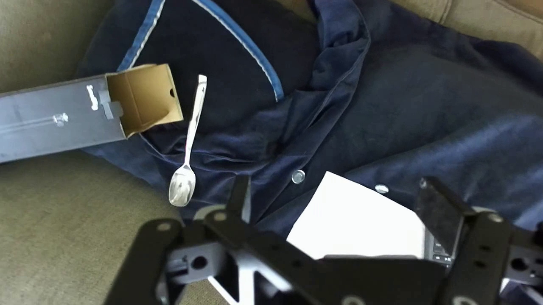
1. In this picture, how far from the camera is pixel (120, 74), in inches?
I'd say 16.7 inches.
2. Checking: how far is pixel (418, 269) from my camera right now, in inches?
It's roughly 3.6 inches from the lens.
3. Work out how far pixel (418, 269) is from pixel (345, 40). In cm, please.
About 47.8 centimetres, straight-line.
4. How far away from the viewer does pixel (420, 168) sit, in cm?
Depth: 43.4 centimetres.
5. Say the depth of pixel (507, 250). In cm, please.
Looks like 9.1 centimetres.
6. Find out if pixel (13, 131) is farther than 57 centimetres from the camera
no
